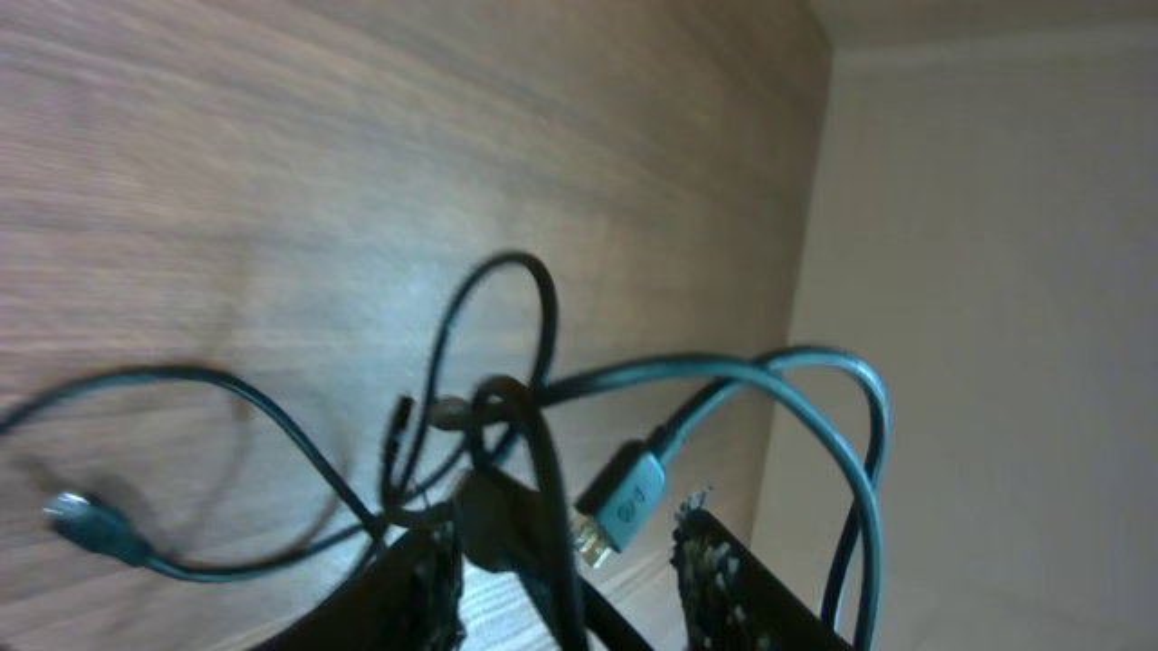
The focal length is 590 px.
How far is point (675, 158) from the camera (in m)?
0.503
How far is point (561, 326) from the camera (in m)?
0.419
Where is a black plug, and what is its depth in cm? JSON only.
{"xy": [91, 523], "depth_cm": 21.6}
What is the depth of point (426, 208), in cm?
31.2
